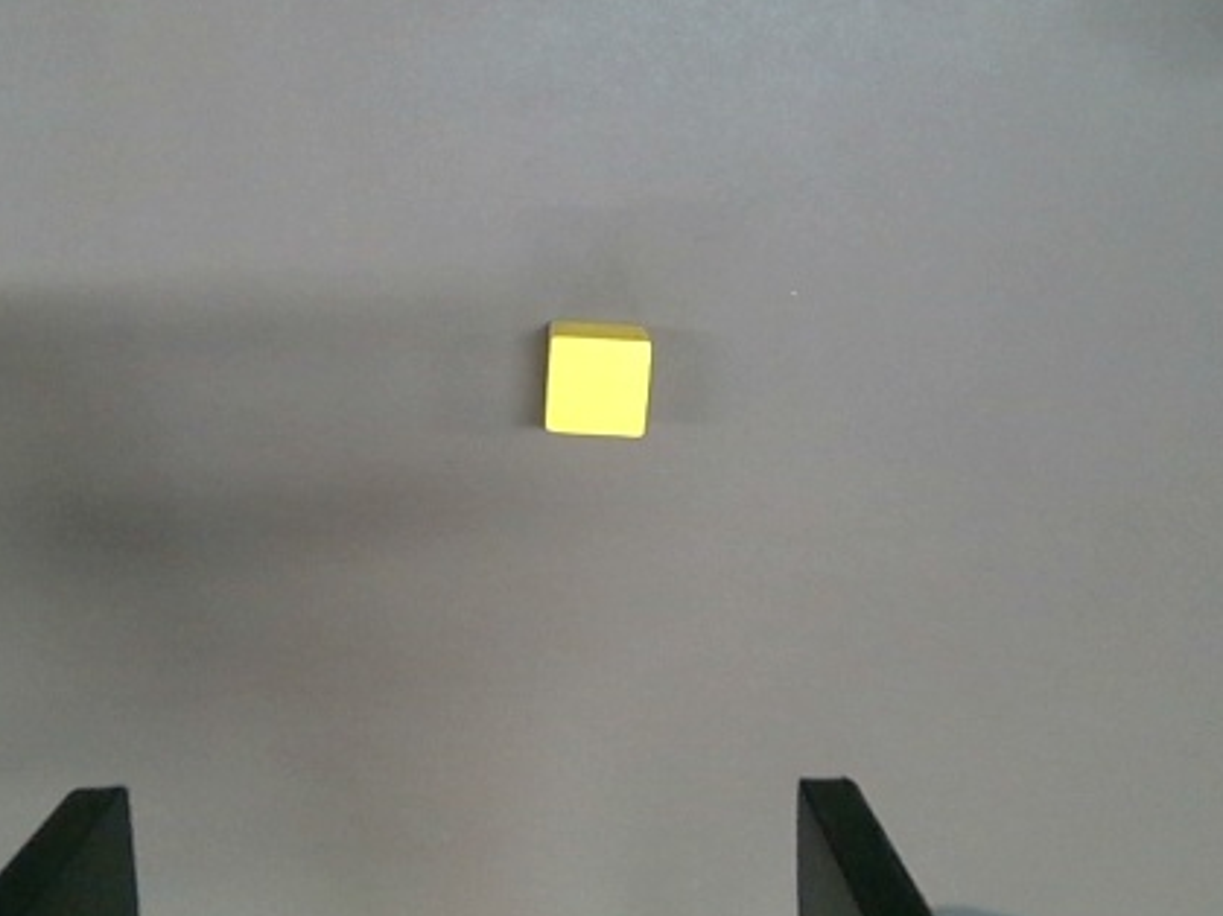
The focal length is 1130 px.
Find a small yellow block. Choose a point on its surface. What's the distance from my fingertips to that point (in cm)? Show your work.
Where the fingertips would meet: pixel (467, 803), depth ≈ 16.4 cm
Small yellow block: pixel (596, 366), depth ≈ 55.4 cm
Forward = object depth - fingertip depth = 55.4 - 16.4 = 39.0 cm
Right of the fingertips ≈ 3.8 cm
Down from the fingertips ≈ -7.3 cm
Distance = √(forward² + right² + down²) = √(39.0² + 3.8² + (-7.3)²) = 39.9 cm
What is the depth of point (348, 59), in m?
0.57
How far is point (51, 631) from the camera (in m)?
0.64
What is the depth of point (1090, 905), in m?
0.68
